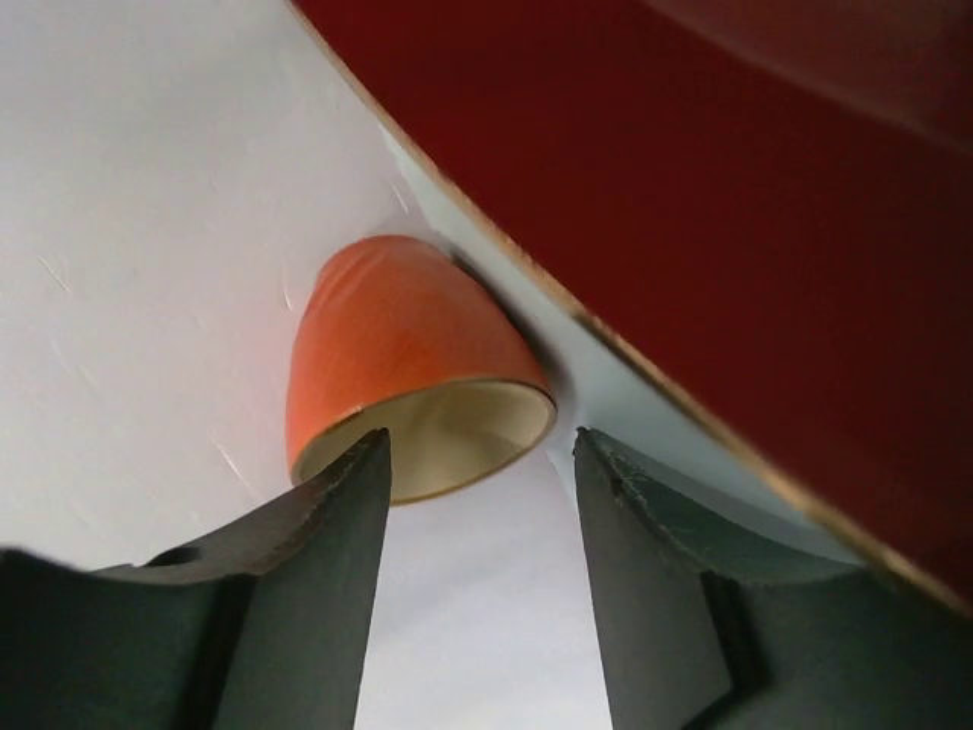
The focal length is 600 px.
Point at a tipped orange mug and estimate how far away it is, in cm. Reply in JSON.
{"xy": [403, 342], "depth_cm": 12.9}
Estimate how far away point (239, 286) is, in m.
0.16
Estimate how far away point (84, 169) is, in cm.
14.3
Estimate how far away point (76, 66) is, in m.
0.14
